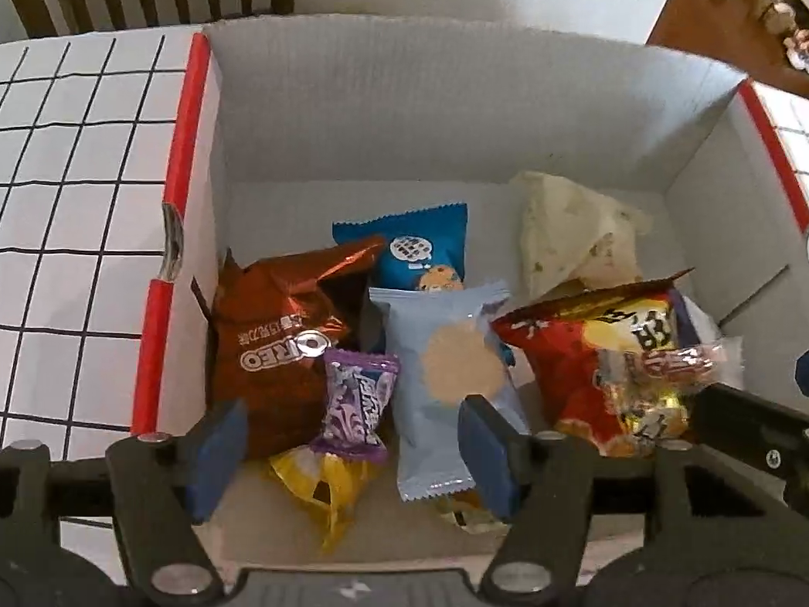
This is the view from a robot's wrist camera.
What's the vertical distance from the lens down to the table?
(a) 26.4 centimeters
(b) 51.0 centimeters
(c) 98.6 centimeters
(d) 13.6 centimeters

a

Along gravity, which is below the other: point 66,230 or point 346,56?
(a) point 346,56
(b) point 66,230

b

